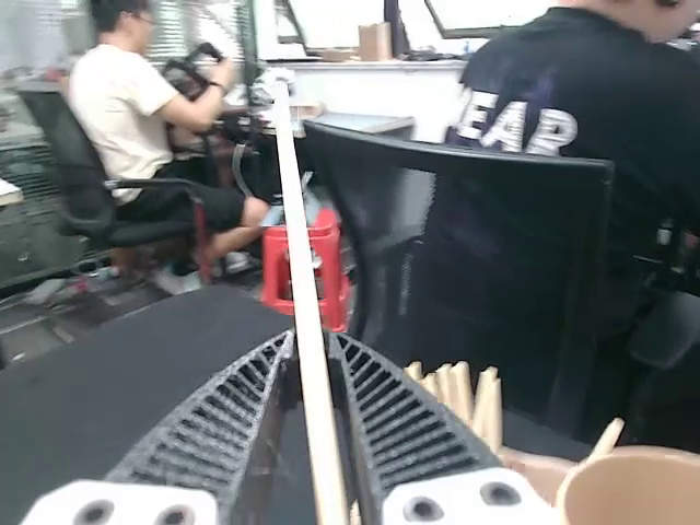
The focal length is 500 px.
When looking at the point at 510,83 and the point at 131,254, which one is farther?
the point at 131,254

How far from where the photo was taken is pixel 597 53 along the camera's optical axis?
0.551 meters

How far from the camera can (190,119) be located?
1709mm

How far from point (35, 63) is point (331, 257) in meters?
1.704

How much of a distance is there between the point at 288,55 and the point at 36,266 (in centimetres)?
153.3

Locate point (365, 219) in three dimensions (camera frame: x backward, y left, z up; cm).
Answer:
(-72.4, -3.2, 5.3)

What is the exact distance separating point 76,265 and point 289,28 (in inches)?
59.25

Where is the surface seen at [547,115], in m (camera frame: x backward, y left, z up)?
(-0.570, -0.233, 0.160)

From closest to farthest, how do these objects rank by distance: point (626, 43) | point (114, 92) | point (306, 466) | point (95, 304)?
point (306, 466) → point (626, 43) → point (114, 92) → point (95, 304)

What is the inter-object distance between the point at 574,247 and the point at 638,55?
219 millimetres

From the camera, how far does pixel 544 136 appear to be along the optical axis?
0.574 metres

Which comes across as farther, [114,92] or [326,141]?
[114,92]

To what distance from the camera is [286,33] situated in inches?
97.70

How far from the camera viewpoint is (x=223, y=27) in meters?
2.640

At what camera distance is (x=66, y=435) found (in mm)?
421

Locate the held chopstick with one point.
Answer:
[294, 219]

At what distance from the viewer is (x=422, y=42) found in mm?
2103

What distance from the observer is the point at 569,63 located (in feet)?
1.837
